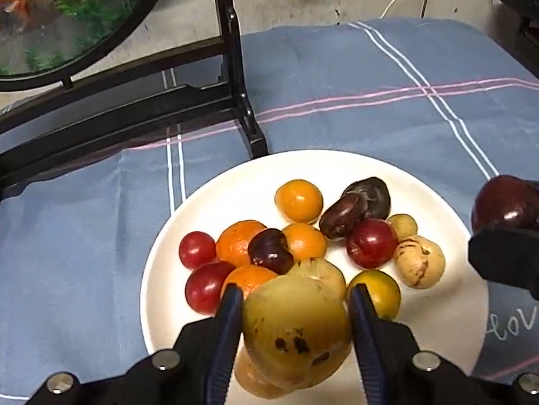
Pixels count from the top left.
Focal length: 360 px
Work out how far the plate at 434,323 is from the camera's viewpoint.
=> approx. 9.5 in
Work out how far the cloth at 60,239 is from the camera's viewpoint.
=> approx. 11.9 in
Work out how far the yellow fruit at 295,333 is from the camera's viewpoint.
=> approx. 3.9 in
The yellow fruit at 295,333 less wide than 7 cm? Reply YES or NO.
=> YES
